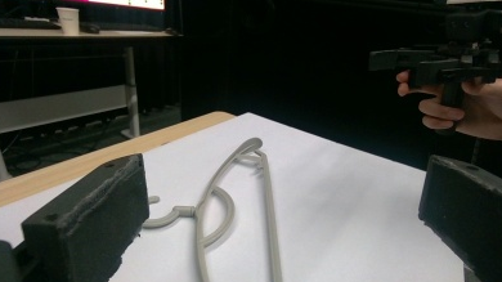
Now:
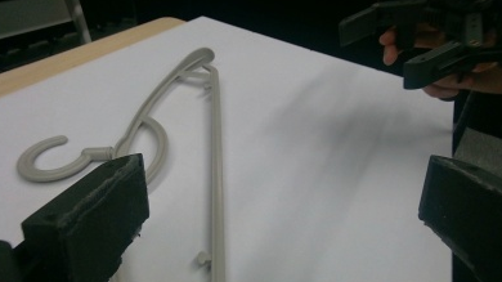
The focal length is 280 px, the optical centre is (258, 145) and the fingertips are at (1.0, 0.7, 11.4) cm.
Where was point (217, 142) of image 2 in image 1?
[270, 209]
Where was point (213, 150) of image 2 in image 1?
[267, 214]
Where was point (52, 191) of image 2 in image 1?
[153, 235]
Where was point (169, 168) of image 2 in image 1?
[235, 225]
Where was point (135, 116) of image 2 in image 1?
[208, 185]
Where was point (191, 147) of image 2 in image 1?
[250, 211]
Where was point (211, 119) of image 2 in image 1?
[263, 191]
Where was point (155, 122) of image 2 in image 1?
[222, 191]
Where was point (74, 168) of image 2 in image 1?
[168, 219]
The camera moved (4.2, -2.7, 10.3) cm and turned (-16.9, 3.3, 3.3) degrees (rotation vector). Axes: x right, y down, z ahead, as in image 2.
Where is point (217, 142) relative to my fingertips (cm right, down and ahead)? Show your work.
Same point in image 1: (270, 209)
Lens distortion: small
Without the rotation = (270, 209) rotated by (16.9, -3.3, -3.3) degrees = (255, 125)
Disparity in x = 255 - 217 = 38 px
Pixels from centre = 255 - 258 = -3 px
Depth = (focal length * move right - pixels from centre * move ahead) / disparity = (280 * 4.2 - (-3) * 10.3) / 38 = (1176 - (-30.9)) / 38 = 1206.9 / 38 = 31.8 cm
Right of the camera = (x - centre x) * depth / focal length = (217 - 258) * 31.8 / 280 = -4.7 cm
Down from the camera = (y - centre y) * depth / focal length = (142 - 145) * 31.8 / 280 = -0.3 cm
Offset = (right, down, depth) - fingertips = (-4.7, -0.3, 31.8) - (1.0, 0.7, 11.4) = (-5.7, -1.0, 20.4) cm
Is that point where the fingertips would close? no
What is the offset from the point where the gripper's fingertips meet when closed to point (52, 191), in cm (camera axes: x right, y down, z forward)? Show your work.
Same point in image 1: (153, 235)
Lens distortion: small
Without the rotation = (153, 235) rotated by (16.9, -3.3, -3.3) degrees = (143, 157)
Disparity in x = 143 - 52 = 91 px
Pixels from centre = 143 - 258 = -115 px
Depth = (focal length * move right - pixels from centre * move ahead) / disparity = (280 * 4.2 - (-115) * 10.3) / 91 = (1176 - (-1184.5)) / 91 = 2360.5 / 91 = 25.9 cm
Right of the camera: about -19.3 cm
Down from the camera: about 4.3 cm
Offset = (right, down, depth) - fingertips = (-19.3, 4.3, 25.9) - (1.0, 0.7, 11.4) = (-20.3, 3.6, 14.5) cm
Is that point where the fingertips would close? no
